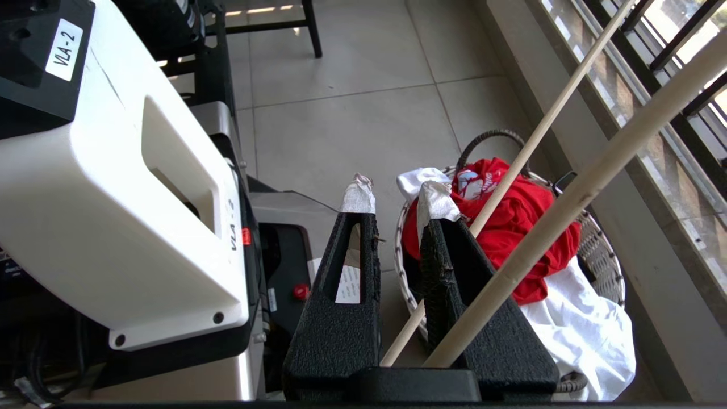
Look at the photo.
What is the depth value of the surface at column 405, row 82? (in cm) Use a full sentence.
Along the camera's viewing axis, the surface at column 405, row 82 is 120.8 cm out.
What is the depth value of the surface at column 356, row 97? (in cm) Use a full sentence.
Along the camera's viewing axis, the surface at column 356, row 97 is 118.2 cm out.
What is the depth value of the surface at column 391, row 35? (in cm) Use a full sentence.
Along the camera's viewing axis, the surface at column 391, row 35 is 131.2 cm out.
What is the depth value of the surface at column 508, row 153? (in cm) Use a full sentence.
Along the camera's viewing axis, the surface at column 508, row 153 is 108.4 cm out.
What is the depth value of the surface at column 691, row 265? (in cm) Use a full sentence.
Along the camera's viewing axis, the surface at column 691, row 265 is 66.4 cm out.
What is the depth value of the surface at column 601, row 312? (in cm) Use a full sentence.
Along the camera's viewing axis, the surface at column 601, row 312 is 52.6 cm out.
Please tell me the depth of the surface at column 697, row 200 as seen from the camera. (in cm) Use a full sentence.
The picture puts the surface at column 697, row 200 at a depth of 69.6 cm.
